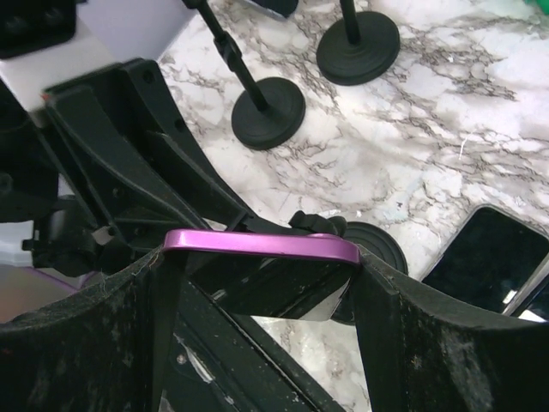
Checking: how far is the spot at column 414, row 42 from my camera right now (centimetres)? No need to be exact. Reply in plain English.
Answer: It's about 43 cm away.
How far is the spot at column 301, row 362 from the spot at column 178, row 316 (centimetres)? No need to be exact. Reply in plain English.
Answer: They're about 18 cm apart.
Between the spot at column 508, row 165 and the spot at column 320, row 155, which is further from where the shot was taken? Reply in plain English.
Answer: The spot at column 320, row 155 is further away.
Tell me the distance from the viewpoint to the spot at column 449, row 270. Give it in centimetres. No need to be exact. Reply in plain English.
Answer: The camera is 33 cm from the spot at column 449, row 270.
